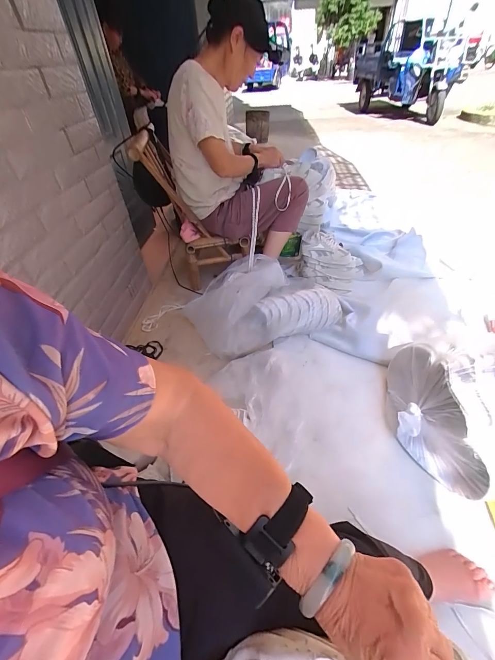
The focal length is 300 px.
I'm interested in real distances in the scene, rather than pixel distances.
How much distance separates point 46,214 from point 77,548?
89.1 cm

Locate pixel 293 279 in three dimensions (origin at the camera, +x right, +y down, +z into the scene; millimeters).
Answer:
(199, -219, 1327)

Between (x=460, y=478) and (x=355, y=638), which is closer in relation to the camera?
(x=355, y=638)

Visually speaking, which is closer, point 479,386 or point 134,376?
point 134,376

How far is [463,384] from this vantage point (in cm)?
74.4

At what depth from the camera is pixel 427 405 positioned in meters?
0.789

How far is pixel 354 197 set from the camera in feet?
6.942

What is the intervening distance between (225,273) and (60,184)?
0.618m

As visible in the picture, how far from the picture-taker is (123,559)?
258 mm

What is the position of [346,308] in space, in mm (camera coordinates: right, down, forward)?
(380, -84, 1166)

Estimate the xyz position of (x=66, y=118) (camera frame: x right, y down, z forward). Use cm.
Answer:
(-50.3, -58.9, 84.7)

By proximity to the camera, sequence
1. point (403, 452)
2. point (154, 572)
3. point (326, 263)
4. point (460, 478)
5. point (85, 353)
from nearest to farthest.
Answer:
1. point (85, 353)
2. point (154, 572)
3. point (460, 478)
4. point (403, 452)
5. point (326, 263)

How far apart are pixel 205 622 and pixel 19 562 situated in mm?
236

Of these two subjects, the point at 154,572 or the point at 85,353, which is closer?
the point at 85,353

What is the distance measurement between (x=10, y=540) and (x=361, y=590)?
0.801 ft

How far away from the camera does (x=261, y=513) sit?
255 mm

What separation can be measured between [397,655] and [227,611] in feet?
0.577

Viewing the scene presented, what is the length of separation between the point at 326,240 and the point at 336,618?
4.113 feet

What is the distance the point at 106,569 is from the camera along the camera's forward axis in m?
0.198

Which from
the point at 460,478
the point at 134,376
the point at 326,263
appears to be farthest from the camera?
the point at 326,263

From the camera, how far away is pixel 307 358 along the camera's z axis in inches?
42.12

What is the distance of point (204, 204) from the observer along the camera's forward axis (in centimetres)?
117.2

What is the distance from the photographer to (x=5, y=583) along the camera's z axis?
15.2cm
